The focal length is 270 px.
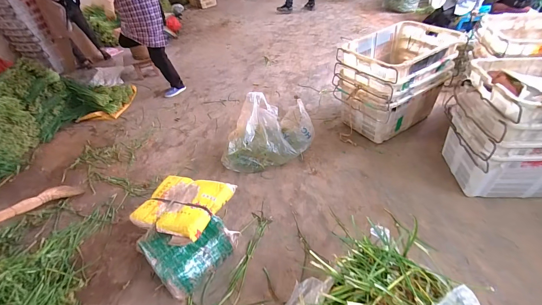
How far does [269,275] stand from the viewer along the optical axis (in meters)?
1.323

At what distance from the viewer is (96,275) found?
1.389 meters

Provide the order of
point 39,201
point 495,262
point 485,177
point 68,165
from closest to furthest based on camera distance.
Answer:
1. point 495,262
2. point 485,177
3. point 39,201
4. point 68,165

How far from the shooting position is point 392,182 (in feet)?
5.453

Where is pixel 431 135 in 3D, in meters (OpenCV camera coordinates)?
(1.148, -0.121, 1.947)

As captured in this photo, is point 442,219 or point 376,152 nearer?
point 442,219

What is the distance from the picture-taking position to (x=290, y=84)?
2697 mm

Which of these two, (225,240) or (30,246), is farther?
(30,246)

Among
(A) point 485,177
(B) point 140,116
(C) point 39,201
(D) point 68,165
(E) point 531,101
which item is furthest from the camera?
(B) point 140,116

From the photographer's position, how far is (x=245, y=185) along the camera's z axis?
173.5 centimetres

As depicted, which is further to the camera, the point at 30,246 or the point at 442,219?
the point at 30,246

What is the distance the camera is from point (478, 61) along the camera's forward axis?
141.4cm

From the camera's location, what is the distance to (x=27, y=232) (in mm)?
1625

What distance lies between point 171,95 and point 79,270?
70.48 inches

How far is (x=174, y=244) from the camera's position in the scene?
126.8cm

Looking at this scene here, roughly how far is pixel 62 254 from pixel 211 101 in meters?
1.683

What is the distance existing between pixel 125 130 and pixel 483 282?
264.1 cm

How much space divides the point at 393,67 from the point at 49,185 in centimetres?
248.6

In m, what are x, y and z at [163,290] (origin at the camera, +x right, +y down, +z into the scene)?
(-0.515, 0.658, 1.297)

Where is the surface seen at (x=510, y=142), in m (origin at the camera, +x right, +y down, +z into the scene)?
(1.082, -0.044, 1.225)

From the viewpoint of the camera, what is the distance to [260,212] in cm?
159.9

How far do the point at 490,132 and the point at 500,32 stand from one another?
79.2cm

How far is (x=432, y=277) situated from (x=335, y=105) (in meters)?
1.638
